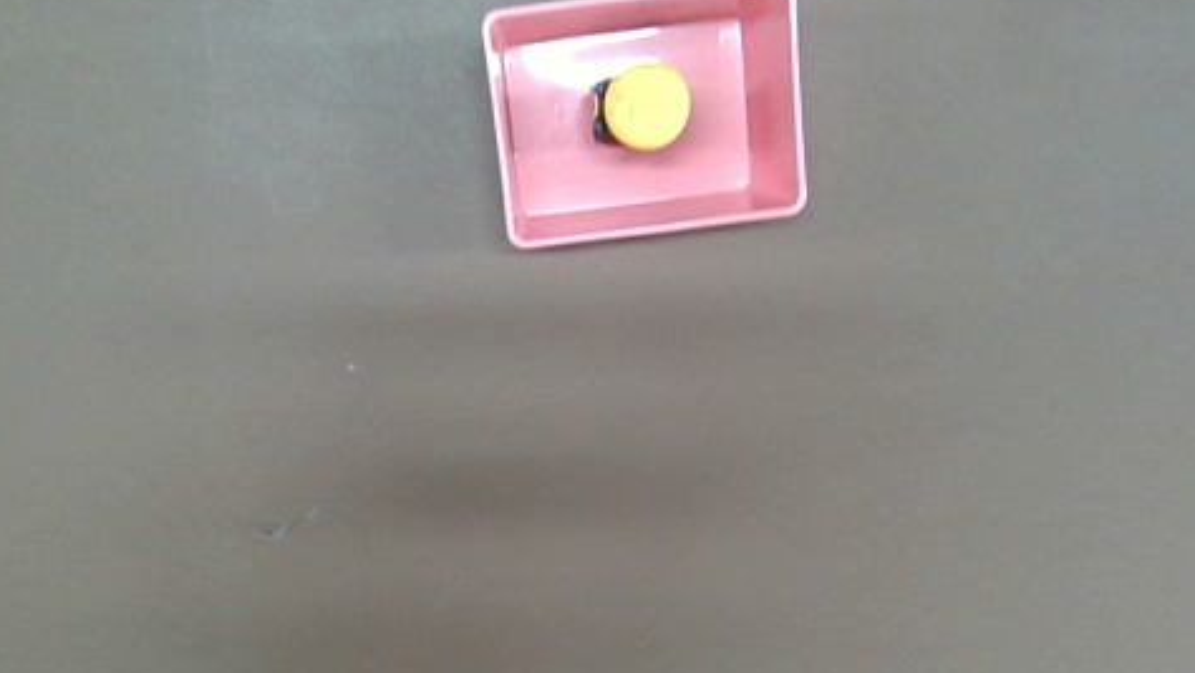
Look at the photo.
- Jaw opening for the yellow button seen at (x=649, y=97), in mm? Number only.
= 40
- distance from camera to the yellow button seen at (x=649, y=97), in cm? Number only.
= 44.1
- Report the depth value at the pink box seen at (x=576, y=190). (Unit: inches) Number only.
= 21.0
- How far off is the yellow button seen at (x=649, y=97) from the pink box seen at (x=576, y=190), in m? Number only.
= 0.097
